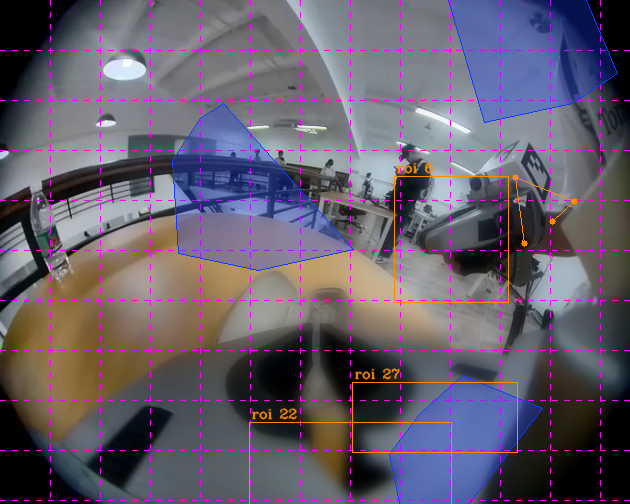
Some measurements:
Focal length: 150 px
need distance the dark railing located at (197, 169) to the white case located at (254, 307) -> 71.1 centimeters
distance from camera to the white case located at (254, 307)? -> 16.7 centimeters
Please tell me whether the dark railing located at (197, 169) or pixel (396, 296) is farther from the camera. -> The dark railing located at (197, 169)
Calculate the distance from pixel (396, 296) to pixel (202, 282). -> 40.1 centimeters
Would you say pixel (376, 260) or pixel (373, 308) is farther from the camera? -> Pixel (376, 260)
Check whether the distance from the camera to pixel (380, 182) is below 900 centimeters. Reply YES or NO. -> YES
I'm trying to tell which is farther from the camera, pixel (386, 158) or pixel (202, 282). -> Pixel (386, 158)
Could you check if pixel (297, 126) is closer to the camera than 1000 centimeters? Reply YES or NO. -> YES
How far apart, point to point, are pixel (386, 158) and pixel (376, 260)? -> 514.3 centimeters
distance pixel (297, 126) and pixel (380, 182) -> 389.9 centimeters
